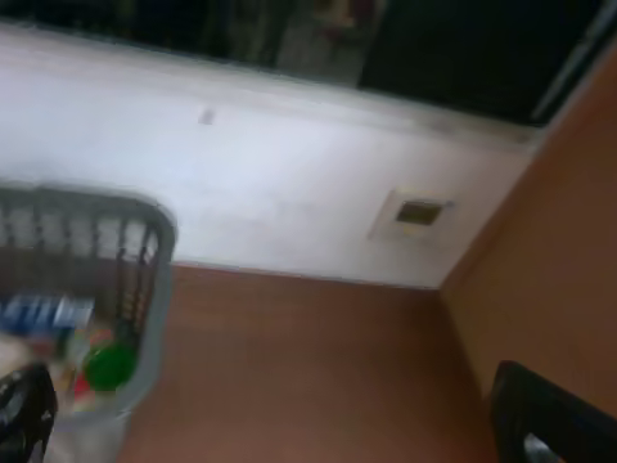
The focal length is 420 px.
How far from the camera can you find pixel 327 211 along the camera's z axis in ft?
2.573

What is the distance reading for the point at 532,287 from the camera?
29.57 inches

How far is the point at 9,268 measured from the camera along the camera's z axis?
1.851ft

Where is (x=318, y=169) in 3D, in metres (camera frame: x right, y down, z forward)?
(0.015, -0.106, 0.717)

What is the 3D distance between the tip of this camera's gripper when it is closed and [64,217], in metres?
0.531

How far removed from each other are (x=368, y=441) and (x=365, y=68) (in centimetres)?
59.4

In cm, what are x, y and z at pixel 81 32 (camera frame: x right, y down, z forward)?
(-31.9, -28.0, 55.8)

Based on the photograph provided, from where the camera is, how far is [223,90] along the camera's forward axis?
601mm

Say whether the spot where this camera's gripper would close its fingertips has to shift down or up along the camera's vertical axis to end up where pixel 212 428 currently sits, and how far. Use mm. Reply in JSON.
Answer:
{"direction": "down", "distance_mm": 265}

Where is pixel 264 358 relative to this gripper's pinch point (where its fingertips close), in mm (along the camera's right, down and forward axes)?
(-72, 189, 639)

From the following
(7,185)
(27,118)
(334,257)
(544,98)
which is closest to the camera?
(7,185)

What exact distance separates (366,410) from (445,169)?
1.438ft

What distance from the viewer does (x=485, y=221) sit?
852 mm

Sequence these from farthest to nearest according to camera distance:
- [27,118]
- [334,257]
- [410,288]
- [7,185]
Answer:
1. [410,288]
2. [334,257]
3. [27,118]
4. [7,185]

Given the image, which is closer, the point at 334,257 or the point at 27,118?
the point at 27,118

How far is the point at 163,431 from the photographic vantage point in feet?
1.960

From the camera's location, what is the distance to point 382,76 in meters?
0.672

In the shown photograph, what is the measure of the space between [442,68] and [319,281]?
47.2cm

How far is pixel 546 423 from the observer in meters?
0.077

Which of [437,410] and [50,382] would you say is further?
[437,410]

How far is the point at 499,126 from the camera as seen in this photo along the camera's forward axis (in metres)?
0.730

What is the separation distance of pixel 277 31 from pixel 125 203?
0.328 meters

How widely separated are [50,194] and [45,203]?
14 millimetres

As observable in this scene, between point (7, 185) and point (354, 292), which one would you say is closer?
point (7, 185)

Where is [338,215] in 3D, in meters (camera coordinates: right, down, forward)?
(0.055, -0.030, 0.795)

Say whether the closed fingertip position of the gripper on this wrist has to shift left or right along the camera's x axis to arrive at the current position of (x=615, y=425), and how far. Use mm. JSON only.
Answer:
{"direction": "right", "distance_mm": 56}

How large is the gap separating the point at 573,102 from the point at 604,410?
483 millimetres
